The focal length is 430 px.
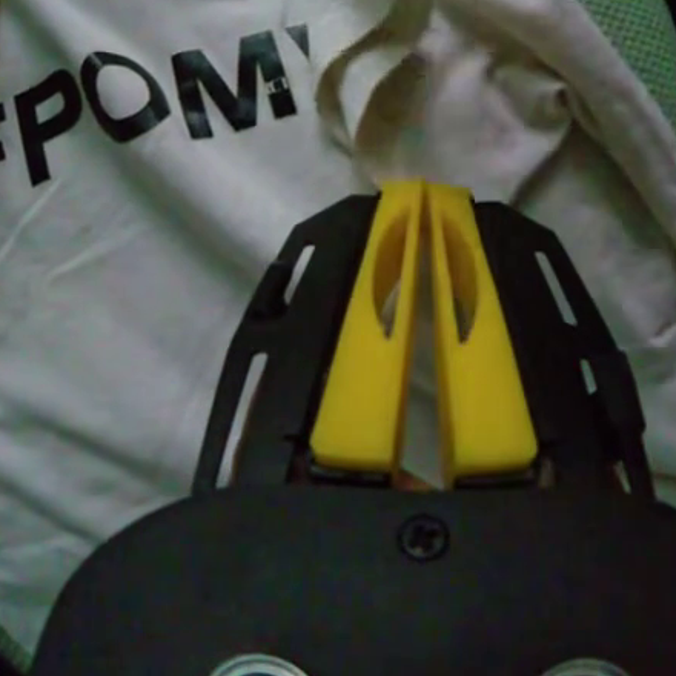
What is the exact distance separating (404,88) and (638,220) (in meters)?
0.180

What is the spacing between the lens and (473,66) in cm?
20.7

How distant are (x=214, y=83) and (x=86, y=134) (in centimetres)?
7.8

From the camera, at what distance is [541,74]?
0.198 metres

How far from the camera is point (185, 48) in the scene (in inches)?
7.96

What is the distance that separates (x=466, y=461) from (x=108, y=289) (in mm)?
216

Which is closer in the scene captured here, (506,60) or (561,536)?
(561,536)

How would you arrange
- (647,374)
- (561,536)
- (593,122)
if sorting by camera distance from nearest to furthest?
1. (561,536)
2. (593,122)
3. (647,374)

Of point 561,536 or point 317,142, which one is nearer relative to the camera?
point 561,536

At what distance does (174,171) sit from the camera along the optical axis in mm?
213

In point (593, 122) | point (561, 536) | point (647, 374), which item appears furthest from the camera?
point (647, 374)

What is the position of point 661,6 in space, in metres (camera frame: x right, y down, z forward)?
(0.256, -0.256, 0.209)

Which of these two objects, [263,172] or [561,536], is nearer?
[561,536]

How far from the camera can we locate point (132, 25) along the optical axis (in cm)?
19.5

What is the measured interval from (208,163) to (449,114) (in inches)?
5.39

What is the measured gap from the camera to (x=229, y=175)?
218mm

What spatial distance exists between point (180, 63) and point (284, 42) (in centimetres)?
6.1

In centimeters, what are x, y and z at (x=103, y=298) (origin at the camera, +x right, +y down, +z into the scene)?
(-12.8, -1.4, 22.4)

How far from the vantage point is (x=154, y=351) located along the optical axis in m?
0.231

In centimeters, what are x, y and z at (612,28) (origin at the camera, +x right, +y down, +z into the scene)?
(18.8, -21.0, 20.6)

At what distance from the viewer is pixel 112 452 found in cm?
23.9

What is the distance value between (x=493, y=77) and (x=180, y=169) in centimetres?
18.7

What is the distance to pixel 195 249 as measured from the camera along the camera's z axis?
0.224 m
